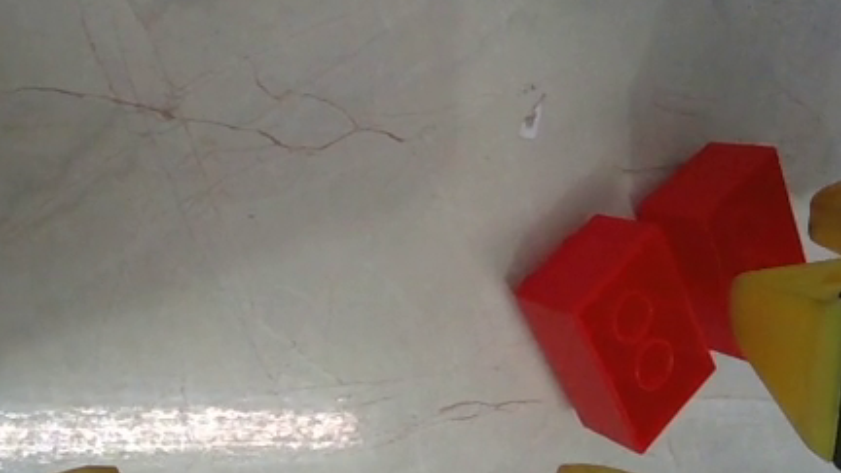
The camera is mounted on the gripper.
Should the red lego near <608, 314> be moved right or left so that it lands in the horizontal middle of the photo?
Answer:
left
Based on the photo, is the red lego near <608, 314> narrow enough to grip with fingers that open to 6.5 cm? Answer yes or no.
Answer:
yes
